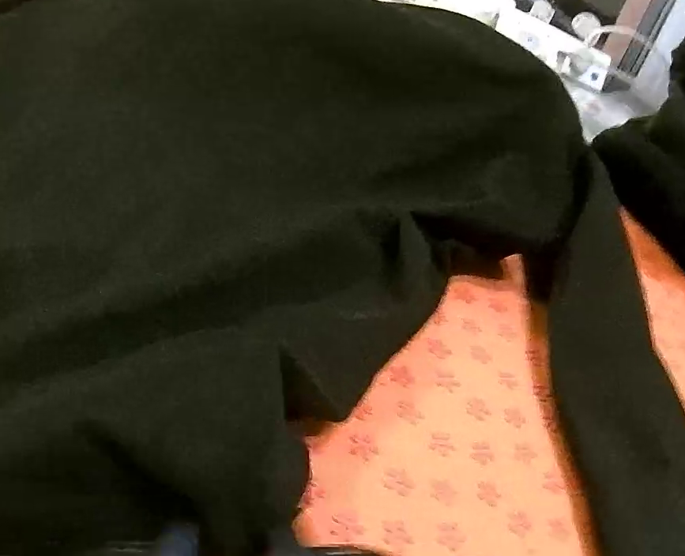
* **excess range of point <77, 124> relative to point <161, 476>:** 13.5 cm
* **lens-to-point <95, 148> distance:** 26.0 cm
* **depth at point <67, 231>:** 21.9 cm
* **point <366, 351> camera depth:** 23.2 cm
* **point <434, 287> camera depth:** 27.7 cm
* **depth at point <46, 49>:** 30.1 cm
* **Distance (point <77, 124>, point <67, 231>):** 7.9 cm
